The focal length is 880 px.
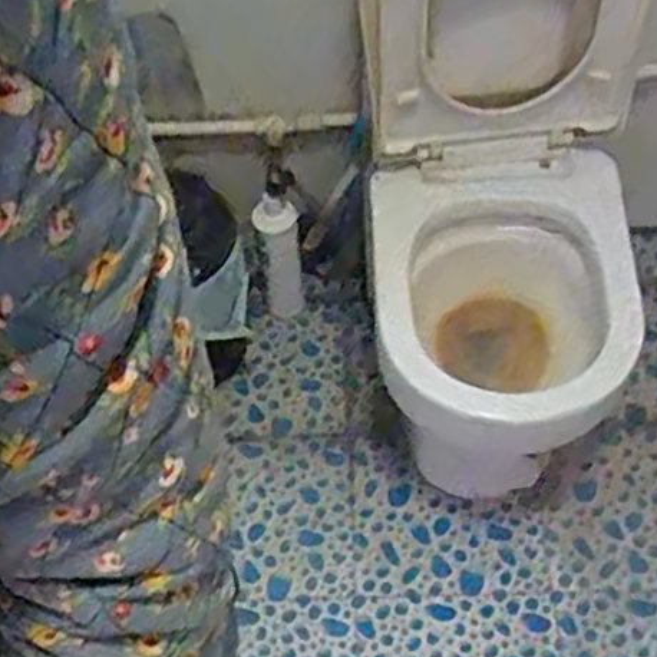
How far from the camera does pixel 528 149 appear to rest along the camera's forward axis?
1.396 meters

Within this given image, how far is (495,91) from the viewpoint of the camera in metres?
1.370

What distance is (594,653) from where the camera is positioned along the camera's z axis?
1.335m

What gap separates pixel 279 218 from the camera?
1655 mm

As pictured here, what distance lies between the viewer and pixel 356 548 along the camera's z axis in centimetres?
145.2

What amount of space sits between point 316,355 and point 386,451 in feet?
0.898

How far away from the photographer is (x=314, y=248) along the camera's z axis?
172.1cm

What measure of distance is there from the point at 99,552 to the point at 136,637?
4.1cm

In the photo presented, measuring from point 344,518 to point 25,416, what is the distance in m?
1.307

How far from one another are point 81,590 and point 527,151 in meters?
1.233

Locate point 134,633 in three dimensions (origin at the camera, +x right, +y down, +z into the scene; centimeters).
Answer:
(-6.5, 10.2, 28.0)

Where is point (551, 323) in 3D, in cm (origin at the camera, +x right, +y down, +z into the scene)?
(35.2, 0.1, 143.6)

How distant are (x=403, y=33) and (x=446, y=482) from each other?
713 millimetres

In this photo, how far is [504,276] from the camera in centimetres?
147.0

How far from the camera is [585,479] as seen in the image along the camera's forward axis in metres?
1.529

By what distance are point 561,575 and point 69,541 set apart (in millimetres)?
1297

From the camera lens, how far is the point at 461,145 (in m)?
1.388

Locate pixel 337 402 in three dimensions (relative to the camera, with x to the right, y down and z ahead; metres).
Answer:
(0.016, 0.146, 1.668)
